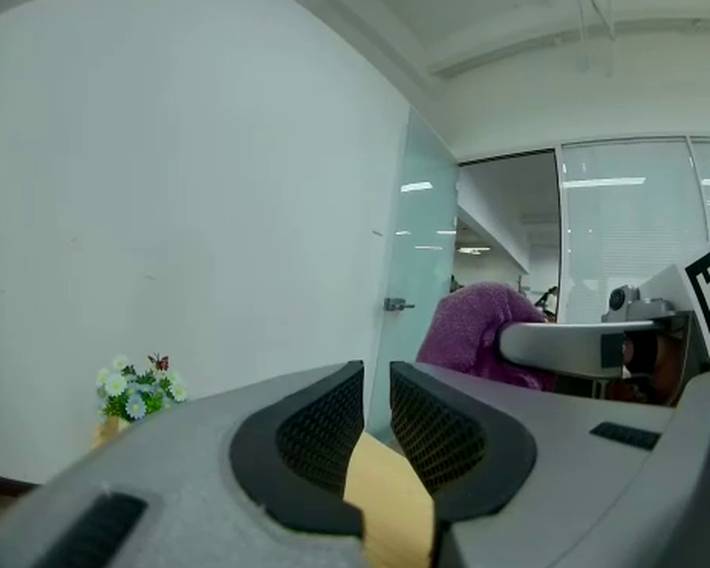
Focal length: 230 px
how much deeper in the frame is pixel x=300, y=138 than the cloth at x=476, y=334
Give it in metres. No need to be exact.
Approximately 0.81 m

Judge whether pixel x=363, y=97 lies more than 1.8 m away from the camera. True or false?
False

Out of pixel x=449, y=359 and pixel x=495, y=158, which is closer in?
Pixel x=449, y=359

